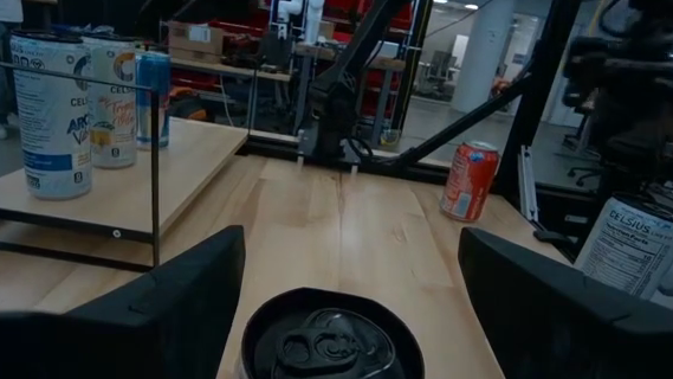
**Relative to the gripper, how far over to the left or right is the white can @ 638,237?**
right: 23.0 centimetres

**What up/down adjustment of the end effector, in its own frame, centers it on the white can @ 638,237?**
down: 8.5 centimetres

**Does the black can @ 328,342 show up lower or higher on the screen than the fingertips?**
lower

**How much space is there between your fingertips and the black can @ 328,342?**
3.2 centimetres

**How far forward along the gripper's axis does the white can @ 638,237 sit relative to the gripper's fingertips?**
16.5 centimetres

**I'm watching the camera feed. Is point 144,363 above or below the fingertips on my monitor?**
below

